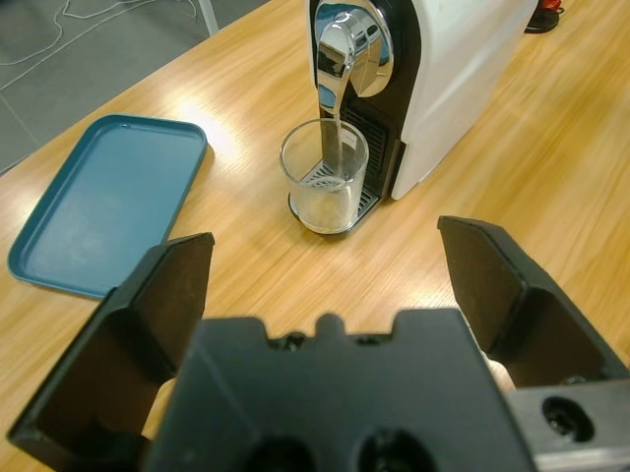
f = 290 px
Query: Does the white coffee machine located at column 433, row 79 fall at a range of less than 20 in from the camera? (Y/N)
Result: Y
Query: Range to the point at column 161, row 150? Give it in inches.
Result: 14.9 in
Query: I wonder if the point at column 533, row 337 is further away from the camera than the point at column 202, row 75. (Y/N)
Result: N
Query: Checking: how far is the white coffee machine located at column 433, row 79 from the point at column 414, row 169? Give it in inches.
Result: 4.6 in
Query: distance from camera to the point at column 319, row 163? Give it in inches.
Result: 11.8 in
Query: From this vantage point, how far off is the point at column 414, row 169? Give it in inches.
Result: 12.0 in
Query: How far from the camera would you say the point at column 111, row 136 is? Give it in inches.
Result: 15.4 in
